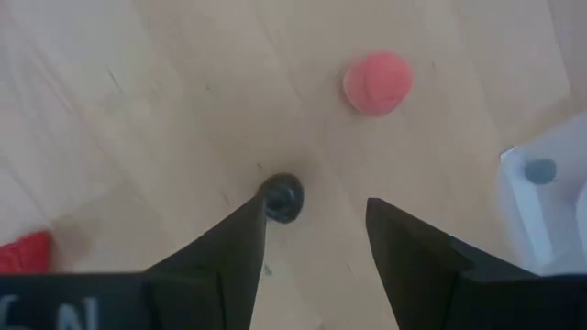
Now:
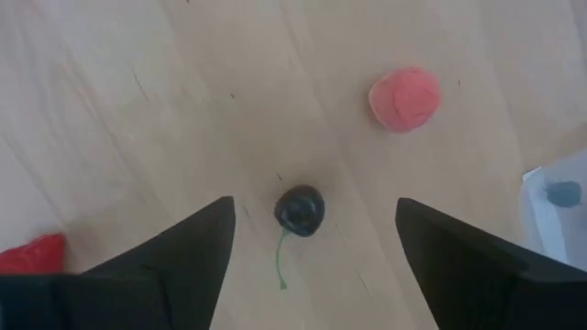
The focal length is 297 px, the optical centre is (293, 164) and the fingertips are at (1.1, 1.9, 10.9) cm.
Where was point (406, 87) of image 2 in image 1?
[376, 71]
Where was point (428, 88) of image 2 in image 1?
[398, 70]
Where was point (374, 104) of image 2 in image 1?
[348, 90]
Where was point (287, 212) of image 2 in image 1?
[267, 199]
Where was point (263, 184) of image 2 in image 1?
[243, 174]
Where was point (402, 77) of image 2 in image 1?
[372, 61]
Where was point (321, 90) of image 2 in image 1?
[296, 79]
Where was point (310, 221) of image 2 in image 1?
[290, 208]
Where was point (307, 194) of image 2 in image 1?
[286, 182]
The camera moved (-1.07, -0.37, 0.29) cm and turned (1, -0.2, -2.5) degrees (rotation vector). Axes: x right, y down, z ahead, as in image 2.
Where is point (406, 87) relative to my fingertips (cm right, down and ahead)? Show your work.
Match in image 1: (376, 71)
Lens distortion: small
Corrected for the turn = (376, 71) rotated by (-1, 0.2, 2.5) degrees = (381, 80)
Disparity in x = 381 - 406 = -25 px
Pixels from centre = 381 - 293 = 88 px
Depth = (focal length * move right - pixels from centre * move ahead) / disparity = (297 * (-1.07) - 88 * 0.29) / (-25) = (-317.79 - 25.52) / (-25) = -343.31 / (-25) = 13.7 cm
Right of the camera = (x - centre x) * depth / focal length = (406 - 293) * 13.7 / 297 = 5.2 cm
Down from the camera = (y - centre y) * depth / focal length = (87 - 164) * 13.7 / 297 = -3.6 cm
Offset = (right, down, depth) - fingertips = (5.2, -3.6, 13.7) - (1.1, 1.9, 10.9) = (4.1, -5.5, 2.8) cm
Between the fingers? no
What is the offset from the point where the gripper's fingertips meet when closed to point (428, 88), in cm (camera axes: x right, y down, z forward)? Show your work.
Match in image 1: (398, 70)
Lens distortion: small
Corrected for the turn = (398, 70) rotated by (-1, 0.2, 2.5) degrees = (402, 80)
Disparity in x = 402 - 428 = -26 px
Pixels from centre = 402 - 293 = 109 px
Depth = (focal length * move right - pixels from centre * move ahead) / disparity = (297 * (-1.07) - 109 * 0.29) / (-26) = (-317.79 - 31.61) / (-26) = -349.4 / (-26) = 13.4 cm
Right of the camera = (x - centre x) * depth / focal length = (428 - 293) * 13.4 / 297 = 6.1 cm
Down from the camera = (y - centre y) * depth / focal length = (88 - 164) * 13.4 / 297 = -3.4 cm
Offset = (right, down, depth) - fingertips = (6.1, -3.4, 13.4) - (1.1, 1.9, 10.9) = (5.0, -5.3, 2.5) cm
Between the fingers? no
